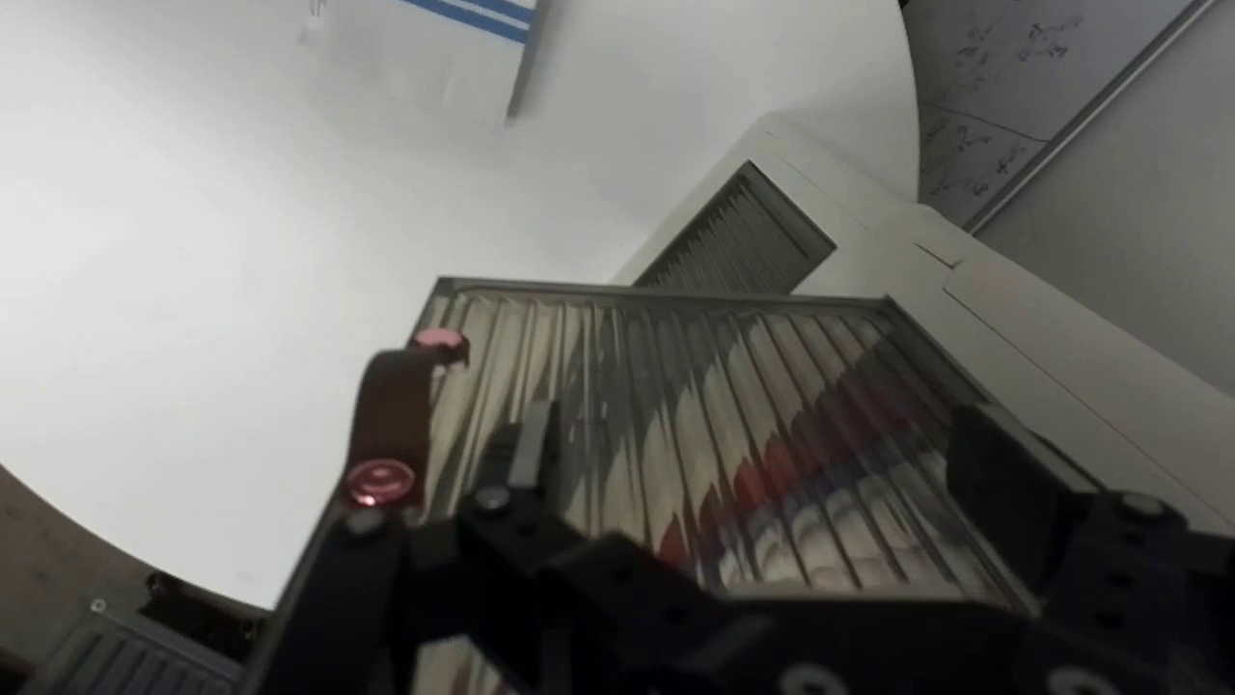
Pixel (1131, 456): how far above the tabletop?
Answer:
about 18.1 inches
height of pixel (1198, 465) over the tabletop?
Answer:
about 18.6 inches
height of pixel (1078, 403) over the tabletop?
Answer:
about 17.2 inches
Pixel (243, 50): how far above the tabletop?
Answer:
about 0.0 inches
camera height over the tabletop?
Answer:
about 23.5 inches
